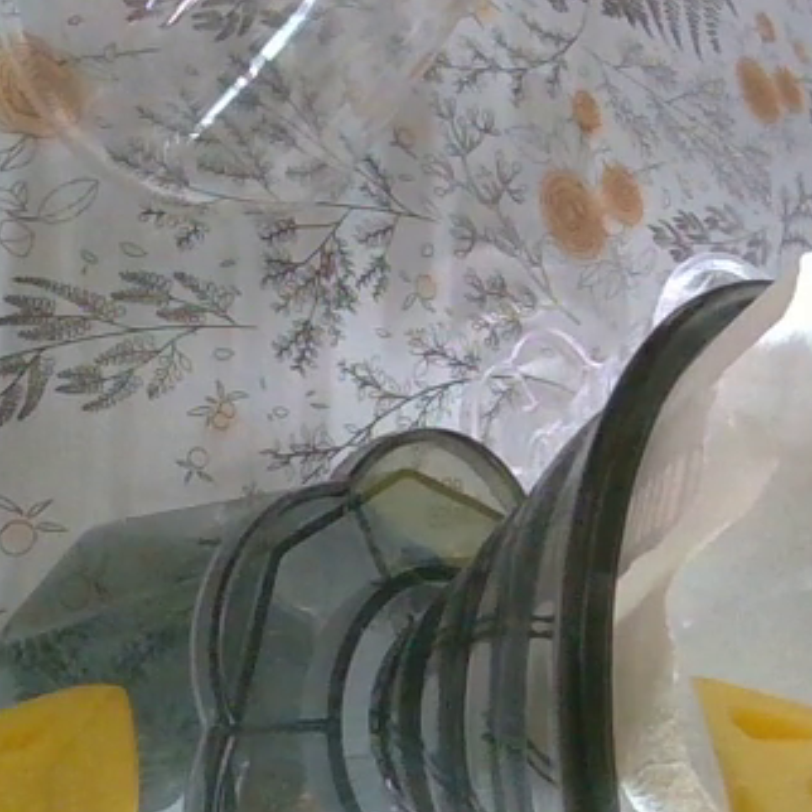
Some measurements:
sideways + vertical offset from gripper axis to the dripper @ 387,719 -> The in-plane displacement from the gripper axis to the dripper @ 387,719 amounts to 1mm right and 42mm down.
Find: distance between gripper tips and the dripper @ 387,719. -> Measured from the fingertips, the dripper @ 387,719 is 59mm away.
